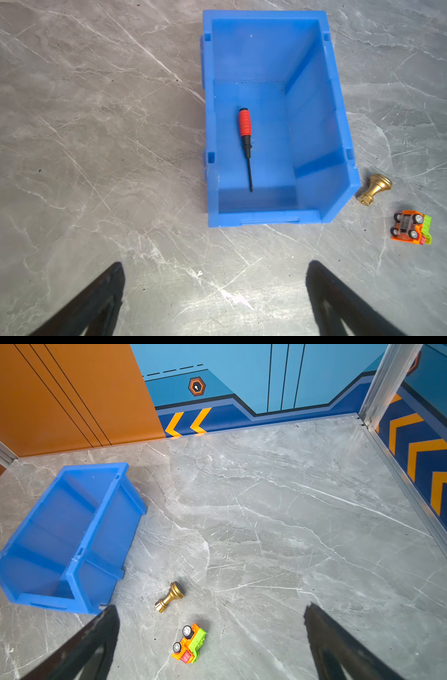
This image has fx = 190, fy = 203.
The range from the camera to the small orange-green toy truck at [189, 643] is 266 millimetres.
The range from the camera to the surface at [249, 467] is 462 millimetres.
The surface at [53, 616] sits 332 millimetres from the camera.
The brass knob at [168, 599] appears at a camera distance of 309 millimetres.
